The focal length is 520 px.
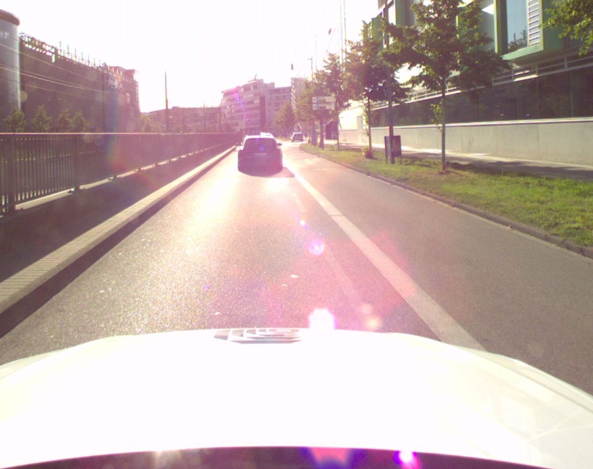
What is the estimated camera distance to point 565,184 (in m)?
12.1

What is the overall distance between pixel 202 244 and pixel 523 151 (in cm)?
1812

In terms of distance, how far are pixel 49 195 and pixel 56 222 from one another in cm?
42

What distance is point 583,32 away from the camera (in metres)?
8.60

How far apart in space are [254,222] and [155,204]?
97.8 inches

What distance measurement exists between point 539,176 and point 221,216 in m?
8.75

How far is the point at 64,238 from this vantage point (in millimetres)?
7006

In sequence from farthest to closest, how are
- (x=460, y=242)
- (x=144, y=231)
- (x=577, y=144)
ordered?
1. (x=577, y=144)
2. (x=144, y=231)
3. (x=460, y=242)

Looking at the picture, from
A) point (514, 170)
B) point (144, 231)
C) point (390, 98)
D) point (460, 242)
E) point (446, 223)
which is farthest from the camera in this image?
point (390, 98)

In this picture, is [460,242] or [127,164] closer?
[460,242]

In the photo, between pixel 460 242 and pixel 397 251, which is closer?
pixel 397 251

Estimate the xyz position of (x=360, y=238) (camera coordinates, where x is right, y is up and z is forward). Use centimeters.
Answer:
(87, -3, 773)

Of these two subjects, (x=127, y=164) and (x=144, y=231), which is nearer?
(x=144, y=231)

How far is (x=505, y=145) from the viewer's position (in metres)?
23.3

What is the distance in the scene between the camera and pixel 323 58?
3549 centimetres

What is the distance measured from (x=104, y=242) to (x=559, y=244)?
599cm

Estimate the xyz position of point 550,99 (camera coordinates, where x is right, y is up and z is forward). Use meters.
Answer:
(13.05, 6.97, 27.60)

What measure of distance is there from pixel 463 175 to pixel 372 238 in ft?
28.3

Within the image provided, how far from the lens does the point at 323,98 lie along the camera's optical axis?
4100 cm

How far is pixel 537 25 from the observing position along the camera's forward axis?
9227 mm

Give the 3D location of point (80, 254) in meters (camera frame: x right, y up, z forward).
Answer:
(-2.56, -0.24, 6.08)

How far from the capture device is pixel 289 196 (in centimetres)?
1251

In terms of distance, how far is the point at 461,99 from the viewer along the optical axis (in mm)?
41626
